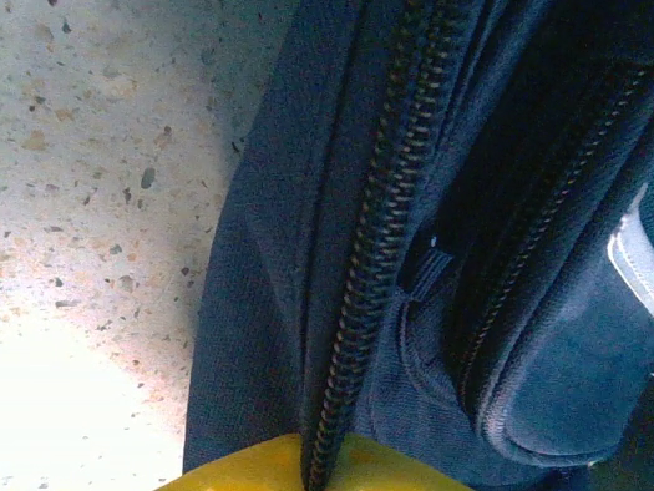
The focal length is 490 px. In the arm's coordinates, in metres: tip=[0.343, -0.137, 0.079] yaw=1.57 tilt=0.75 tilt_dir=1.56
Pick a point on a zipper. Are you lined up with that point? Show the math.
Zipper: at (429, 33)
Spot straight below the gripper: (228, 384)
Offset right in the picture ~ 0.009 m
Offset up in the picture ~ 0.073 m
Picture right, in the arm's axes = (cos(yaw), sin(yaw)) = (cos(1.57), sin(1.57)) = (0.001, 1.000)
Picture up, in the arm's axes = (-sin(yaw), cos(yaw)) = (-1.000, 0.001)
Move = offset right * picture right + offset up * picture up = 0.009 * (0.001, 1.000) + 0.073 * (-1.000, 0.001) = (-0.073, 0.009) m
New position = tip + move = (0.343, -0.137) + (-0.073, 0.009) = (0.270, -0.128) m
Length of the move = sqrt((-0.073)**2 + 0.009**2) = 0.074 m
Lined up (within 0.02 m)? 0.074 >= 0.02, so no
